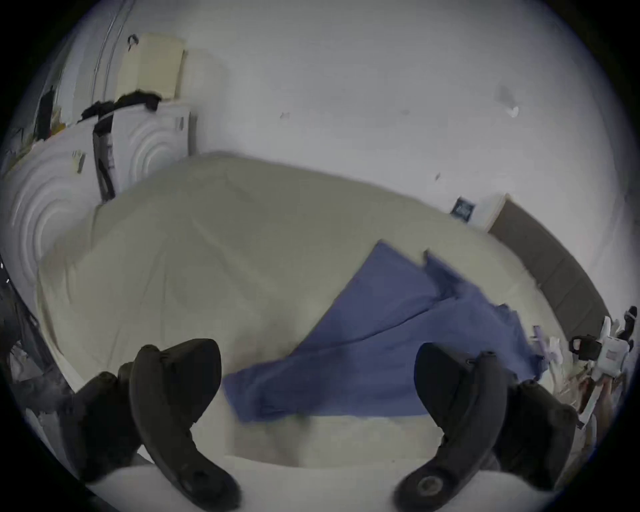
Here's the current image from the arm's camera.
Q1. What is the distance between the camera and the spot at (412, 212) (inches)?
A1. It's roughly 31.4in from the lens.

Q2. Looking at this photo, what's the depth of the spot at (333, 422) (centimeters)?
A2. The camera is 17.1cm from the spot at (333, 422).

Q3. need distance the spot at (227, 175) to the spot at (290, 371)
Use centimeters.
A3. 75.4cm

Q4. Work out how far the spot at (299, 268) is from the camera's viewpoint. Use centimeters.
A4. The depth is 35.2cm.

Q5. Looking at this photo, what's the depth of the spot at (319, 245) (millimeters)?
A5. That's 421mm.

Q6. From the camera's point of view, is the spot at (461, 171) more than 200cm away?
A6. No

